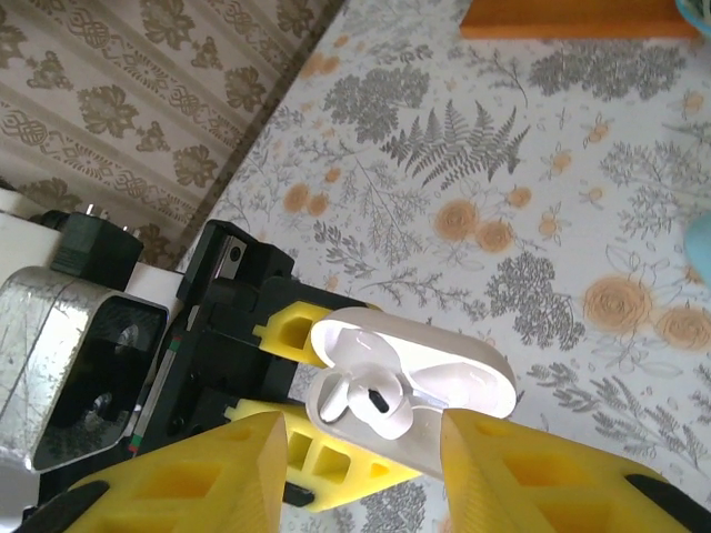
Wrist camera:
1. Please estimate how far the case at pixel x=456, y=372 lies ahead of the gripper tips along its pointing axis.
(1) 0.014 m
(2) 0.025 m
2
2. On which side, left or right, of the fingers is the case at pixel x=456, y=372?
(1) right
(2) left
1
